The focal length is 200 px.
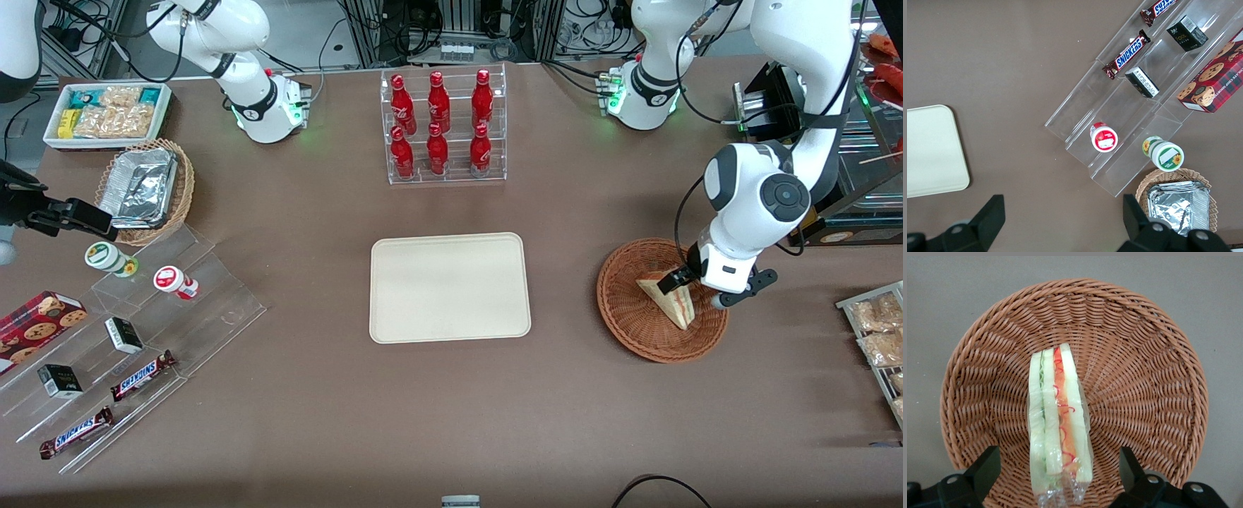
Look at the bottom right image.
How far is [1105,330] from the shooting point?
0.254 meters

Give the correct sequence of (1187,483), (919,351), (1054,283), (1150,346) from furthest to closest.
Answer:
1. (919,351)
2. (1150,346)
3. (1054,283)
4. (1187,483)

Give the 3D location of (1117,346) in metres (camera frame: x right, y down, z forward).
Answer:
(0.051, -0.048, 0.255)

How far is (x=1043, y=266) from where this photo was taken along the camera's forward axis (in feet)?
0.833

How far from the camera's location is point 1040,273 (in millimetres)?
255

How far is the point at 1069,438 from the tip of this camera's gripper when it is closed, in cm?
1.1

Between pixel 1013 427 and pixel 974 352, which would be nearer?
pixel 974 352

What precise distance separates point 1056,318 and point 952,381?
0.438ft

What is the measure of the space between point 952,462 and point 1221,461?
1.163 ft

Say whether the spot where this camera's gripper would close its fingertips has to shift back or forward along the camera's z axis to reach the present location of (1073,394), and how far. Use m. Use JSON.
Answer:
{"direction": "forward", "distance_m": 0.021}

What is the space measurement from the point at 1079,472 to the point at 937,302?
26.6 cm

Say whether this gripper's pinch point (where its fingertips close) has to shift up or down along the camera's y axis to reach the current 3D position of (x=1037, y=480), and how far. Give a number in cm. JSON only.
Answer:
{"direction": "down", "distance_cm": 2.1}

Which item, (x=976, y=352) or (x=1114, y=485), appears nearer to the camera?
(x=976, y=352)

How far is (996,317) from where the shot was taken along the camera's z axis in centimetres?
20.5

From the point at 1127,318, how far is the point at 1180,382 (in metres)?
0.095

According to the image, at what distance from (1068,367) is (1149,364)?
0.382 feet

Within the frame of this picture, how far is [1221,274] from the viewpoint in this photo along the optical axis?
260mm

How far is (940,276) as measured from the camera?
25.2 cm

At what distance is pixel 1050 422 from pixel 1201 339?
231mm

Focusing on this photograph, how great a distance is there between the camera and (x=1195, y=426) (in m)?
0.220

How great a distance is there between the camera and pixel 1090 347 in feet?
0.832

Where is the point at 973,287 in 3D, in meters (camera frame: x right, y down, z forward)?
(-0.130, -0.122, 0.255)

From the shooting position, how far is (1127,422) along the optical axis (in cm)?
26.7

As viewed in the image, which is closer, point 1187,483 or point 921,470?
point 1187,483

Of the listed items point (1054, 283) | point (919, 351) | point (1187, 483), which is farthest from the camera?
point (919, 351)

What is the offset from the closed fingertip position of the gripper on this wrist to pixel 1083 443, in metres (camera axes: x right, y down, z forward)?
(0.018, -0.004, 0.003)

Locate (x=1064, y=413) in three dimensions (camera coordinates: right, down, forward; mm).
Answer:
(-10, 25, 176)
